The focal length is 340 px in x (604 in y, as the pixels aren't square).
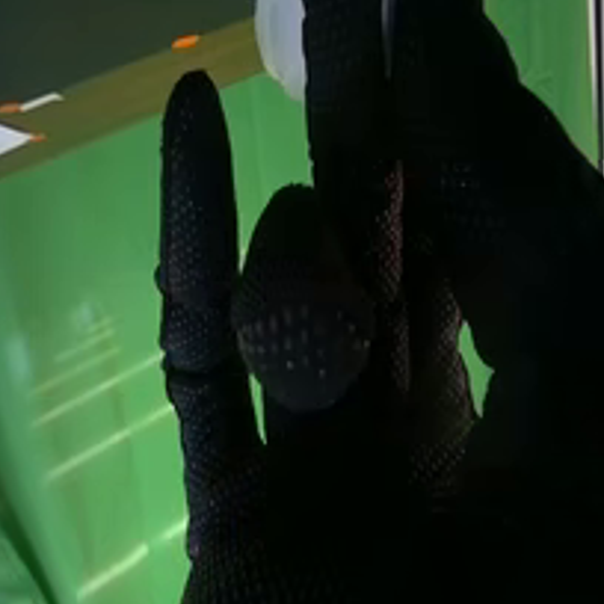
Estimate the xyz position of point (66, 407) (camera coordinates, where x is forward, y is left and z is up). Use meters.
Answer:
(0.717, 0.490, -0.123)

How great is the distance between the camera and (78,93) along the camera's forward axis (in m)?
0.24

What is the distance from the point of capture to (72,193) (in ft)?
2.20

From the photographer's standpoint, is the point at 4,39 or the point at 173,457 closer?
the point at 4,39

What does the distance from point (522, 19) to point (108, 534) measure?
3.866 ft

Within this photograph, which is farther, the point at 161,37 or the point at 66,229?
the point at 66,229

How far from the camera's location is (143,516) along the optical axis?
78.3 cm

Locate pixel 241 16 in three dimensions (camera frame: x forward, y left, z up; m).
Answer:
(0.237, 0.043, 0.114)

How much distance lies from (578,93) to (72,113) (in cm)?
111.2

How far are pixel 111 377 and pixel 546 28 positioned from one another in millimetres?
1123

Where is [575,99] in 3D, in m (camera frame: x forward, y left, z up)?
(0.848, -0.729, 0.304)

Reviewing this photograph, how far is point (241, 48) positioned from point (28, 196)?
1.953 feet

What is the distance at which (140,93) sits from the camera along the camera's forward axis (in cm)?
28.4

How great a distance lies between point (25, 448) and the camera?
2.311ft

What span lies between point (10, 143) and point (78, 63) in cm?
10.7

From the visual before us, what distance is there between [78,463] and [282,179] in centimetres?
55.8

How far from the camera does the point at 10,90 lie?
20.9 centimetres

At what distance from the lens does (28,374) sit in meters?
0.69

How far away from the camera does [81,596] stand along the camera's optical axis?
2.503ft

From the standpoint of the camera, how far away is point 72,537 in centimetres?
74.6

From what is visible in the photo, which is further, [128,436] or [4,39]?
[128,436]
